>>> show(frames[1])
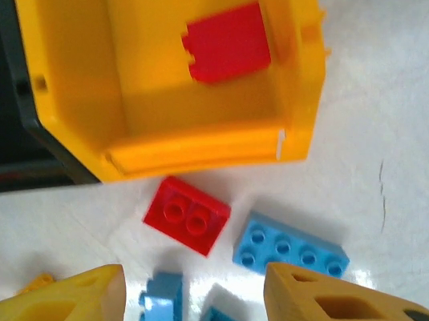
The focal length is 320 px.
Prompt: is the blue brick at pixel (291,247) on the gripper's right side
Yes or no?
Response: Yes

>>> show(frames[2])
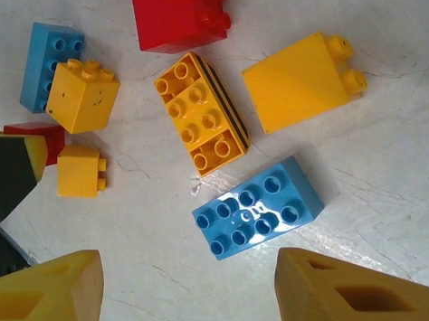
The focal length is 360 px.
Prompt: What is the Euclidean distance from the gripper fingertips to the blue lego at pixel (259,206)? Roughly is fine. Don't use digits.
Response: Ten centimetres

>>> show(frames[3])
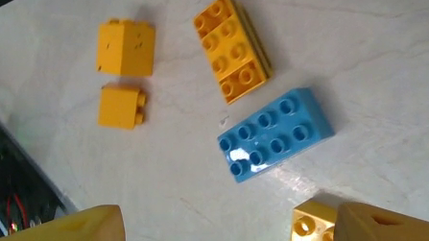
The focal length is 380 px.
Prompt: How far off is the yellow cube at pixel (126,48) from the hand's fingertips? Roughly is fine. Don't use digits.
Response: Twenty-one centimetres

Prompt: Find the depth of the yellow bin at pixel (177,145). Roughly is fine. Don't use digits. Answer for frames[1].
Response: Seventeen centimetres

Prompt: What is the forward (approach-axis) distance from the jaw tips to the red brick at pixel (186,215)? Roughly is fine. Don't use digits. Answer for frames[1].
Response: Ten centimetres

